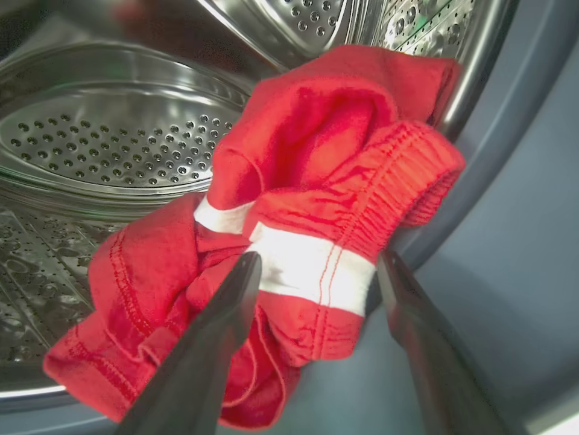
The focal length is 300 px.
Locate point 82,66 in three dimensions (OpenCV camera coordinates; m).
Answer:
(-0.208, -0.153, 0.317)

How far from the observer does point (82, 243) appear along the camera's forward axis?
1.089ft

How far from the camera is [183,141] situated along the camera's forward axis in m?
0.379

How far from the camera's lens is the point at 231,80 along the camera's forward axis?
1.159 ft

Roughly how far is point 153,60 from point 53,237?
0.210m

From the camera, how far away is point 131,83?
1.118 ft

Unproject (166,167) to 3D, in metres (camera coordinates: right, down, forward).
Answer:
(-0.153, -0.063, 0.389)

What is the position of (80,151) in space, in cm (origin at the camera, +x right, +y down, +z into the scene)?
(-23.5, -7.4, 35.4)

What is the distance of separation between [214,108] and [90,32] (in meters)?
0.130

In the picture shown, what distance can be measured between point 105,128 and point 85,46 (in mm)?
83

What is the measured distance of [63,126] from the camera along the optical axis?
13.31 inches

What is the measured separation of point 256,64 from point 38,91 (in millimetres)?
222

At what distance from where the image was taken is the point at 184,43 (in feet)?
1.041

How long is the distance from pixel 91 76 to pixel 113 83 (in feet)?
0.065

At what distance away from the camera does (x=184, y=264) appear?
0.471 feet

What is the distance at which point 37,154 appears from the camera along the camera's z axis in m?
0.340

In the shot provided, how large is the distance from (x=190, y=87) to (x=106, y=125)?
4.07 inches

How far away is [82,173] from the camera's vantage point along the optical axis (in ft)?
1.195
